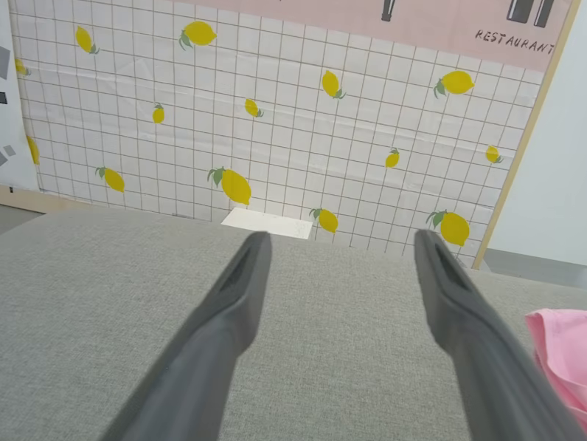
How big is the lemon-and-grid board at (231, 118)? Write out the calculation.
Actual span ~ 124.0 cm
Endpoints: (20, 83), (508, 165)
Span in pixels = sqrt((508 - 20)**2 + (165 - 83)**2) = 495 px
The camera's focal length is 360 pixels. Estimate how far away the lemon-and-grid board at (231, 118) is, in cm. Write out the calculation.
Distance = focal length * actual span / span in pixels = 360 * 124.0 / 495 = 90.2 cm
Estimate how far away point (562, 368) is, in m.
0.24
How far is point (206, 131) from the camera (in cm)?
89.4
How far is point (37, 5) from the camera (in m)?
0.80
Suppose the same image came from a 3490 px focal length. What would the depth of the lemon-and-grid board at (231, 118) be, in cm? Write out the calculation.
Distance = focal length * actual span / span in pixels = 3490 * 124.0 / 495 = 874.3 cm
